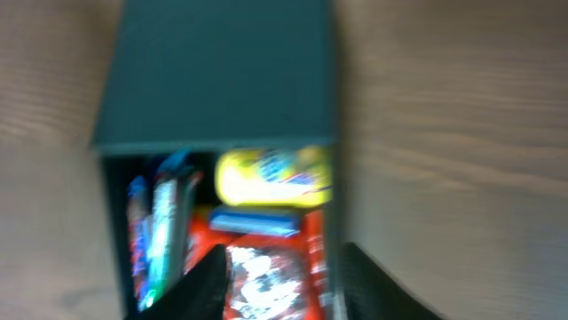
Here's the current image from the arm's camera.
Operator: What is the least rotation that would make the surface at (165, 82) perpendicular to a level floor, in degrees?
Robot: 64
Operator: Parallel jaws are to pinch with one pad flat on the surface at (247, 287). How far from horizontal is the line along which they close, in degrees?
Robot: 88
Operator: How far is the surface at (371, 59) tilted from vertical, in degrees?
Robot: 90
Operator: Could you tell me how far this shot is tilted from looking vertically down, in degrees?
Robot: 14
